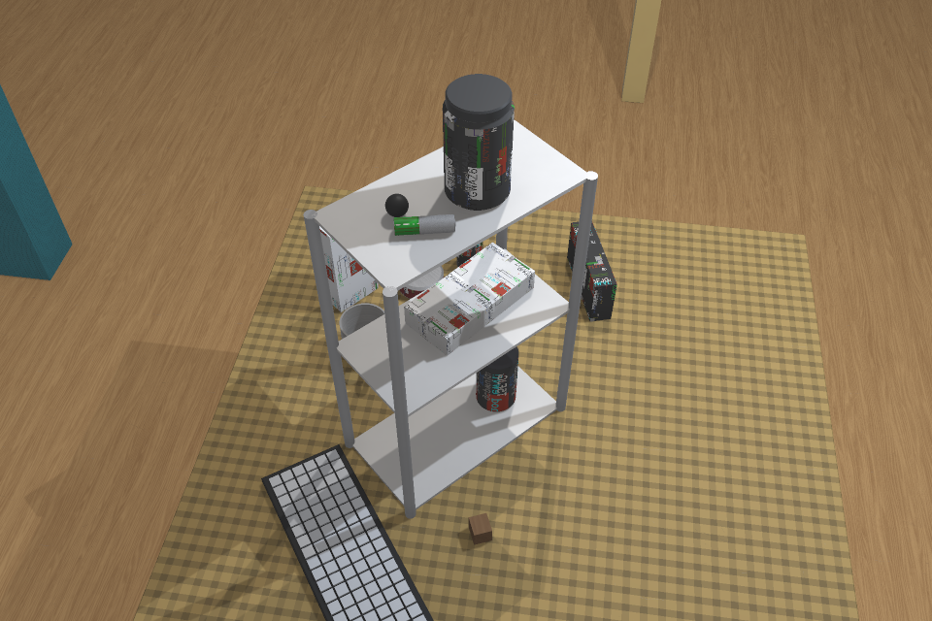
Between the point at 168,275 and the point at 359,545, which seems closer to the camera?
the point at 359,545

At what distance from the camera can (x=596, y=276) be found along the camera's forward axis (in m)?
1.580

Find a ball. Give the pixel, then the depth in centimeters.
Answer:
(396, 205), 106.7 centimeters

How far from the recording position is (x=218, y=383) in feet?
8.047

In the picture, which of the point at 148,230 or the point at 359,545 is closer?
the point at 359,545

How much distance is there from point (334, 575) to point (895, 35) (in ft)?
10.707

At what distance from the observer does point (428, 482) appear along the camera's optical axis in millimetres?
1411

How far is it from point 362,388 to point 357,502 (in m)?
0.224

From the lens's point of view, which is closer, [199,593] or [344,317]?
[199,593]

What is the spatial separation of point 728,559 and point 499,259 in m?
0.549

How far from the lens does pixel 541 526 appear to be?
1.368 metres

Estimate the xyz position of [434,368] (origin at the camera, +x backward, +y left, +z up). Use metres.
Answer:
(-1.248, 0.043, -0.079)

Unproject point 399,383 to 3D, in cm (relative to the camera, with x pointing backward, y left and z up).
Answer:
(-112.3, 8.1, -9.0)

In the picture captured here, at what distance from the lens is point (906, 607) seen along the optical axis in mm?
2043

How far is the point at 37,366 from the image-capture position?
2492 mm

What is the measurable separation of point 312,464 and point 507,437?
1.016 ft

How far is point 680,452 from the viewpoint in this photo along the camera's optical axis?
145.3 cm

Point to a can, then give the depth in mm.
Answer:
[498, 382], 1434 mm

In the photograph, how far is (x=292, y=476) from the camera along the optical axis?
4.609ft
